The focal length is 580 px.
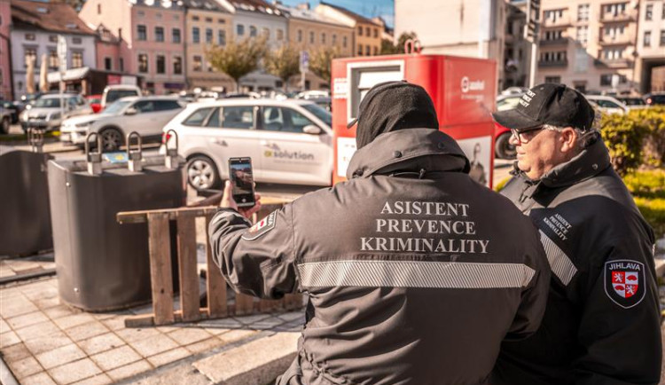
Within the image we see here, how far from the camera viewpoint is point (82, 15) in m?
62.3

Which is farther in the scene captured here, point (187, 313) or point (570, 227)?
point (187, 313)

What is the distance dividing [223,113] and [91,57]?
4975cm

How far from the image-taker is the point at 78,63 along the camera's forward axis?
5388 centimetres

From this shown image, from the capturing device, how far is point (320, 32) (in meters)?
68.1

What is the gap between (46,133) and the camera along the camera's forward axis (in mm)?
22609

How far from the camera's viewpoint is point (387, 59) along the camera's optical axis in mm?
6539

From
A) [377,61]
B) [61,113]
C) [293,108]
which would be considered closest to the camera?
[377,61]

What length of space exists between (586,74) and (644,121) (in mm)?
65780

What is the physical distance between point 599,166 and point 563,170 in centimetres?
15

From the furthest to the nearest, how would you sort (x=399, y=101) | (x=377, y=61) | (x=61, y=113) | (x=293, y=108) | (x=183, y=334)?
1. (x=61, y=113)
2. (x=293, y=108)
3. (x=377, y=61)
4. (x=183, y=334)
5. (x=399, y=101)

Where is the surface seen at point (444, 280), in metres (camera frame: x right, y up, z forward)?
(0.32, -0.25, 1.67)

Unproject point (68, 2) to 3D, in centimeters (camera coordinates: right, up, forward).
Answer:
(-3099, 2234, 6838)

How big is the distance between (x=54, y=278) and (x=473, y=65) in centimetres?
533

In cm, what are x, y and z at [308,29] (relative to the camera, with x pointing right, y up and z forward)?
(-279, 1861, 6656)

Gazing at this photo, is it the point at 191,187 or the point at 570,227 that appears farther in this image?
the point at 191,187

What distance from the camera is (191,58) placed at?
58.4 metres

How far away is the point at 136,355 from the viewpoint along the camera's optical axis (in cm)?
403

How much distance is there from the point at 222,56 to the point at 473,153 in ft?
141

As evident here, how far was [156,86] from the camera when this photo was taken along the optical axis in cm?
5716

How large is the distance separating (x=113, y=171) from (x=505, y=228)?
12.4 ft

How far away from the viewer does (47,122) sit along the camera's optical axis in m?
22.6

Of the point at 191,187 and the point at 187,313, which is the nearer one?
the point at 187,313
